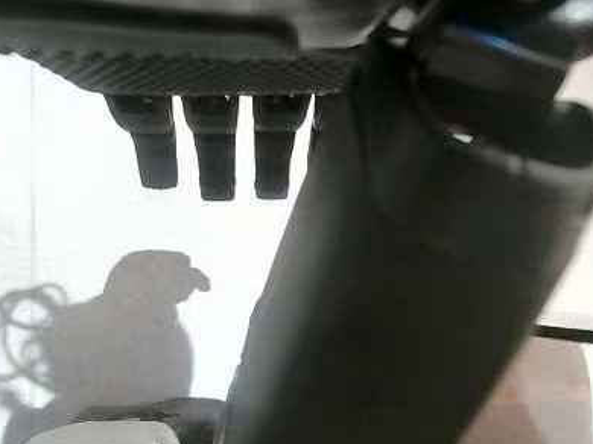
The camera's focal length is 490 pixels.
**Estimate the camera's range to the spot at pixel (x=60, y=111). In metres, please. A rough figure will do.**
0.59

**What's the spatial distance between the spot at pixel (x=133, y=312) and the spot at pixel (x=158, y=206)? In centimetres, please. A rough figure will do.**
13

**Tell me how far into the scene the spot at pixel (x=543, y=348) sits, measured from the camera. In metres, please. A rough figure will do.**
0.72

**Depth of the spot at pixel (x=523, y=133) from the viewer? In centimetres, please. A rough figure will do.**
7

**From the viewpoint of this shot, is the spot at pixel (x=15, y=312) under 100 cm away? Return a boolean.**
true

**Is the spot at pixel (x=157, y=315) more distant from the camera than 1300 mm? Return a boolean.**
false

